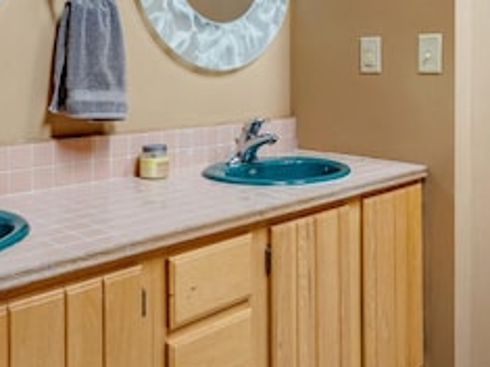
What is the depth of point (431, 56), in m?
1.97
